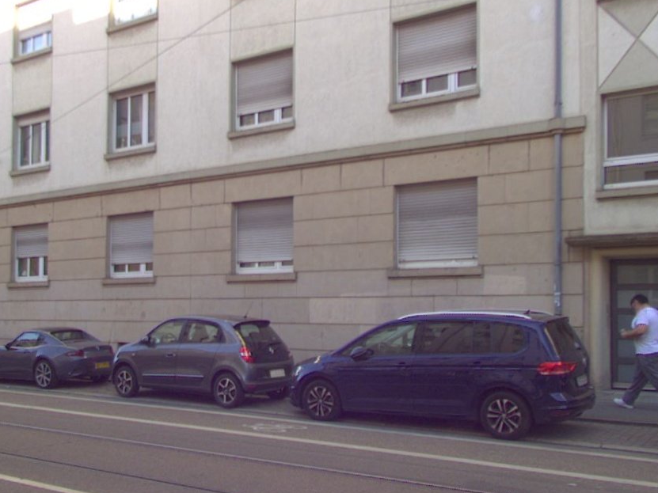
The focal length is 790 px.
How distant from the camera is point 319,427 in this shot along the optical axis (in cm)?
1118

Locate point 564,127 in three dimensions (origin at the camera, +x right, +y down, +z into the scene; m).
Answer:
(3.97, -1.97, 14.35)

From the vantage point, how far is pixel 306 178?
56.1ft

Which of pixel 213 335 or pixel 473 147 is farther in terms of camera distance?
pixel 473 147

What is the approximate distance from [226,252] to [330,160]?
3.32 meters

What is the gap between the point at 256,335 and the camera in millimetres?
13678

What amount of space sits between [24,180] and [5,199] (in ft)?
3.54

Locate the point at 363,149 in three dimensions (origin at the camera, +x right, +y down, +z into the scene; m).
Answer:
(0.66, -1.91, 16.36)

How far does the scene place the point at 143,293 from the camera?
19.4 m

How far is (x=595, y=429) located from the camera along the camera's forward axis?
37.4 feet

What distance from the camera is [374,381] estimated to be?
37.7ft

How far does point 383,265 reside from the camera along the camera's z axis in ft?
52.7

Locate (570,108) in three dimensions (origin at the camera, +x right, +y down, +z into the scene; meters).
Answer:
(4.11, -2.30, 14.46)

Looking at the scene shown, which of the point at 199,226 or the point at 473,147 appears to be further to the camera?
the point at 199,226

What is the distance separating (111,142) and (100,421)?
11393 millimetres

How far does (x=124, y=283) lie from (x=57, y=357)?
4.25m

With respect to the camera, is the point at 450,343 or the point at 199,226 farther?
the point at 199,226

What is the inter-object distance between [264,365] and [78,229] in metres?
9.64

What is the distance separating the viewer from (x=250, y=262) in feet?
59.1

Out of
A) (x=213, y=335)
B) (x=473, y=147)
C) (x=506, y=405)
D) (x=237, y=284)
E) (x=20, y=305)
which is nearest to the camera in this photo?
(x=506, y=405)

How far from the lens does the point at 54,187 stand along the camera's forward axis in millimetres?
21486

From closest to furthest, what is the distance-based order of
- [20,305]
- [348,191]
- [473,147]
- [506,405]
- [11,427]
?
1. [11,427]
2. [506,405]
3. [473,147]
4. [348,191]
5. [20,305]

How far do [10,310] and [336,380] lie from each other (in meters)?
14.0
